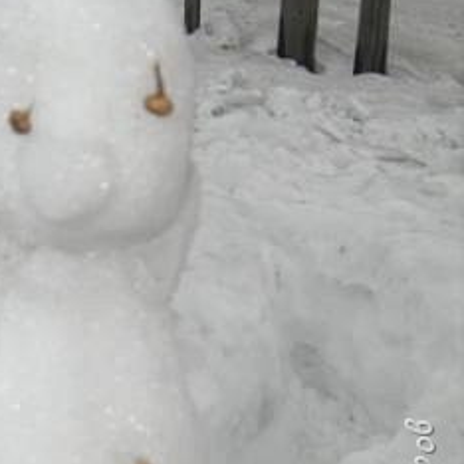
the twig eye at pixel x=159, y=98 est. width (cm): 1.4
the twig eye at pixel x=159, y=98 depth from viewpoint (cm): 92.2
length (the twig eye at pixel x=159, y=98) (cm): 3.1
the snow sculpture at pixel x=44, y=383–the twig eye at pixel x=159, y=98 distance (cm): 18.2
